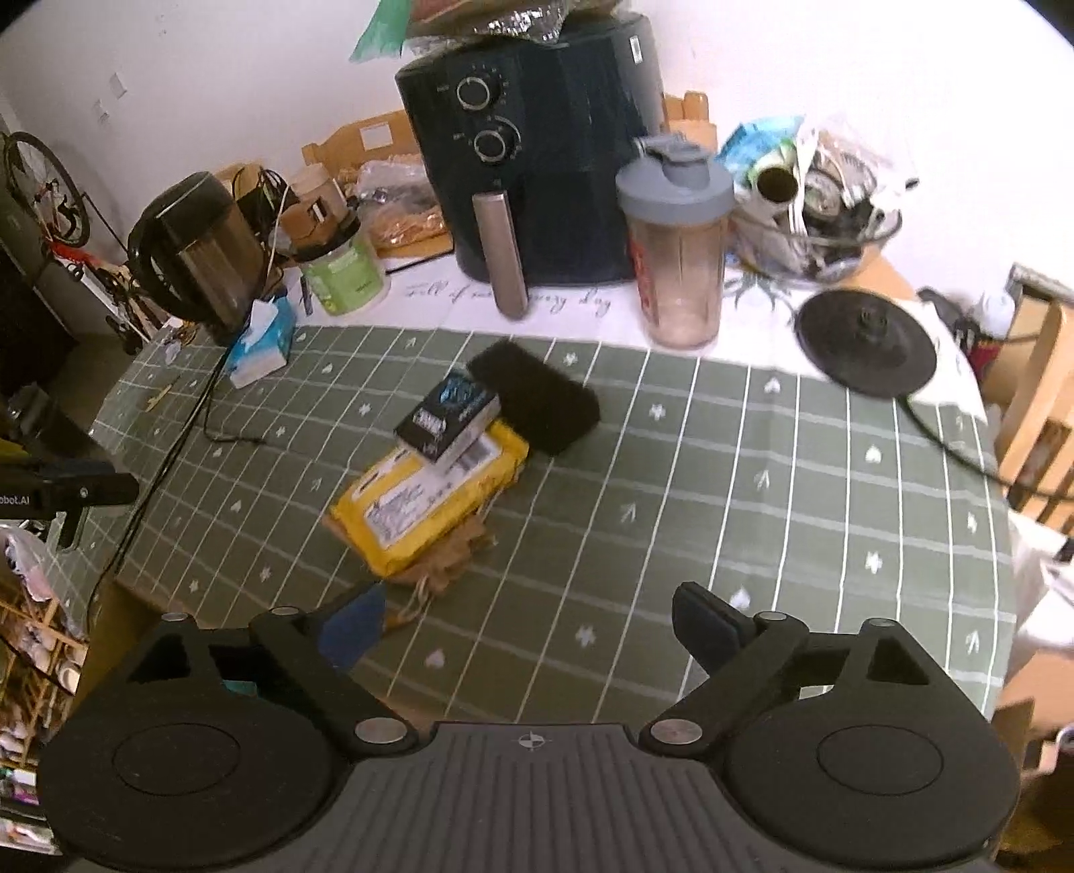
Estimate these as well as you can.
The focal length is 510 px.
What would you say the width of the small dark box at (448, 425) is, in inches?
approx. 3 inches
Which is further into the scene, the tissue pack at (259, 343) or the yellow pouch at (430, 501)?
the tissue pack
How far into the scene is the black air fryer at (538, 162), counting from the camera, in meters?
approx. 0.40 meters
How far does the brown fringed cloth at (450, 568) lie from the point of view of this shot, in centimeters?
approx. 37 centimeters
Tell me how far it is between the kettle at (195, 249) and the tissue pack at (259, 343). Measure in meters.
approx. 0.19 meters
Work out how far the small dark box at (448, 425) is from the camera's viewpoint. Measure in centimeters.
approx. 37 centimeters
